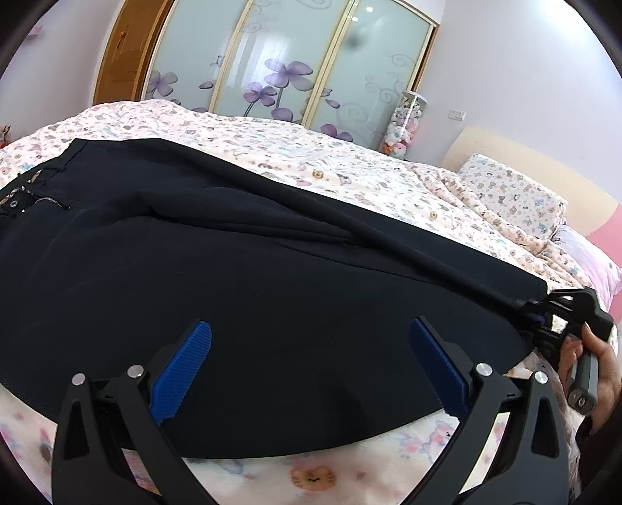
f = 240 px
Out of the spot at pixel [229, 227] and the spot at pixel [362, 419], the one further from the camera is the spot at pixel [229, 227].
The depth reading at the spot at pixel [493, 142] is 1.047 metres.
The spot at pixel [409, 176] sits 1.005 metres from the camera.
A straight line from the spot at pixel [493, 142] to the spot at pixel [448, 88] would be 0.844 metres long.
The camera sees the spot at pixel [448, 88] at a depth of 1.441 metres.
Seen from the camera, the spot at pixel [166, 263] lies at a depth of 0.153 metres.
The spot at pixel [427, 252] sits 0.291 metres from the camera.
